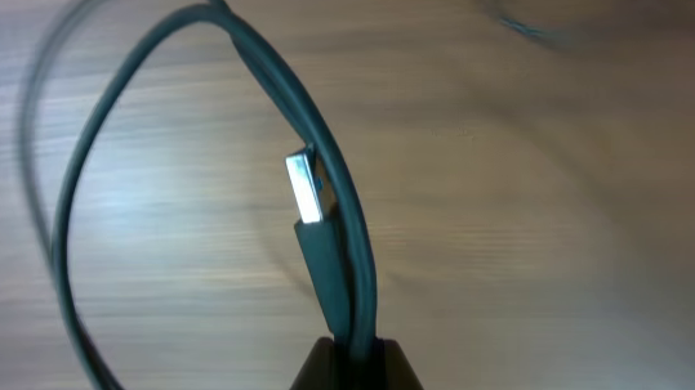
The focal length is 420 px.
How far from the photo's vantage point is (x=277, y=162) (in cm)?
27.9

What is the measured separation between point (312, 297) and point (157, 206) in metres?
0.123

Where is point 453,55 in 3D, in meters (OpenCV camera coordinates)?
(0.068, -0.089, 0.267)

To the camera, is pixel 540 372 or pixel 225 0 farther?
pixel 225 0

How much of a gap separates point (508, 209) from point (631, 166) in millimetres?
79

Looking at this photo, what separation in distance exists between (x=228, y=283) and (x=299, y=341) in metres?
0.061

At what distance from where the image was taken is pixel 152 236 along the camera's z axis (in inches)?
11.37

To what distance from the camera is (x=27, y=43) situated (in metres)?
0.303

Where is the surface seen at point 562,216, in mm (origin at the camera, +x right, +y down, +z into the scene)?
(135, 14, 257)

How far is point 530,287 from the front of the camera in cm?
25.8

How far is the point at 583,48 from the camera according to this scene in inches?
10.14

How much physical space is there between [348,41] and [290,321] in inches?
7.39

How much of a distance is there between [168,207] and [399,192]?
15.7 centimetres

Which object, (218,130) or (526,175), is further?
(218,130)

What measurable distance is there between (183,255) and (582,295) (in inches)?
10.26

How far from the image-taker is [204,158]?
28.5 cm

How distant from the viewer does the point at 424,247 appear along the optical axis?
0.874ft

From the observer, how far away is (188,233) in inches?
11.25

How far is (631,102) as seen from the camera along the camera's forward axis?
253mm

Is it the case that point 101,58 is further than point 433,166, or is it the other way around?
point 101,58

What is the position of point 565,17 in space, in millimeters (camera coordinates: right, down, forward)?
(137, -112, 259)
